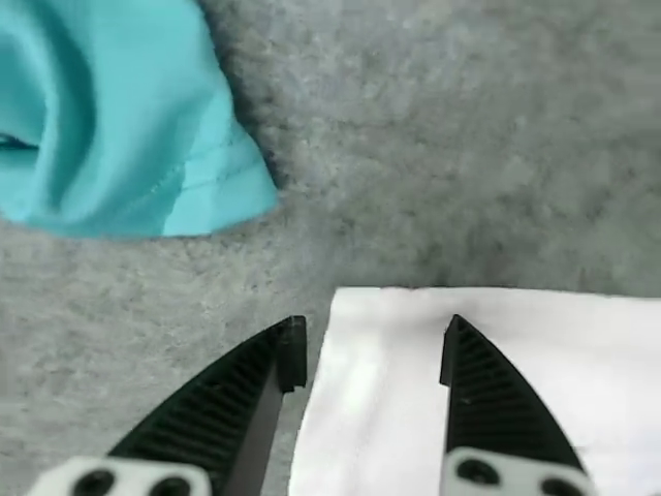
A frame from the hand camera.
How much distance lies between pixel <544, 262> and the teal shirt located at <114, 124>, point to point, in cm? Leave out the unit.
11.1
Pixel <129, 125> is how far from the camera, in cm? Leave out the unit.
9.6
how far away is the teal shirt located at <114, 124> from the camera in this shot
In cm, please. Leave out the unit.
9.6
At what distance from the camera does pixel <403, 417> appear, in cm? Leave out the unit.
14.6
Give me the depth of pixel <96, 166>. In cm, please. Leave out the unit.
9.7
Which object has the greater depth, pixel <413, 220> or pixel <641, 474>?
pixel <641, 474>
For this image, determine the depth of pixel <262, 394>. In cm, please. Leave out the unit.
9.9
